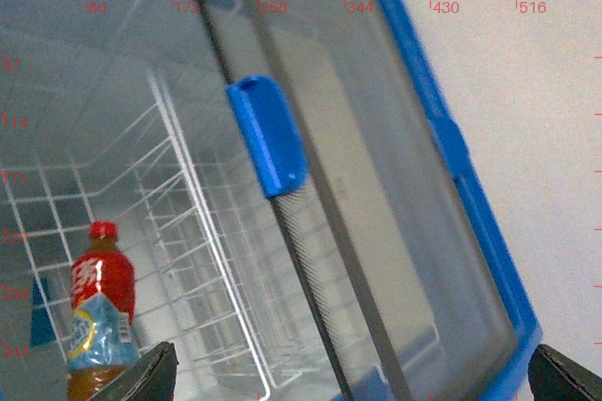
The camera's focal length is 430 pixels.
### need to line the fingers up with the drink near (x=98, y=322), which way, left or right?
Left.

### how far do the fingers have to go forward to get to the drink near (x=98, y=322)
25 cm.

